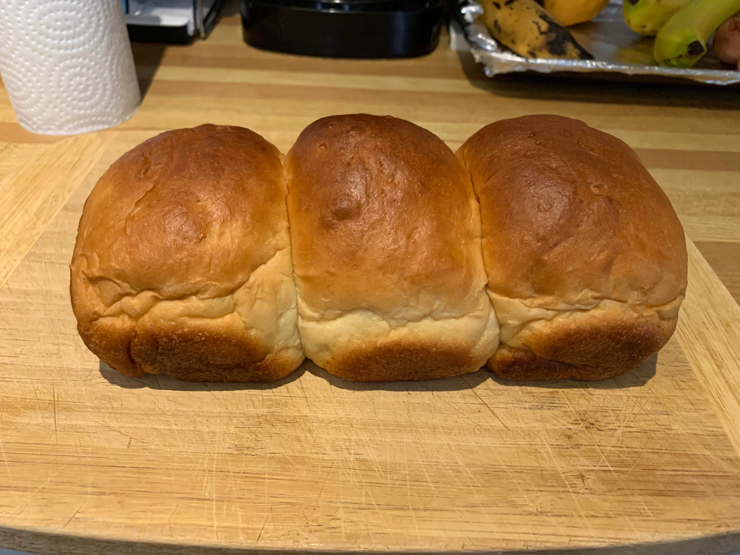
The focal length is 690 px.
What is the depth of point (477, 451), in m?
0.26
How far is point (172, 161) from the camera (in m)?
0.27
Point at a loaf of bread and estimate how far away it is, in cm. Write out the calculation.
Position in the image: (377, 256)
Edges: (75, 256), (684, 251)
Span in pixels = sqrt((684 - 75)^2 + (256 - 251)^2) = 609 px
Real span ≈ 23.5 cm
Depth = focal length * real span / span in pixels = 690 * 23.5 / 609 = 26.6 cm
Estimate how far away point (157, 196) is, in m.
0.26
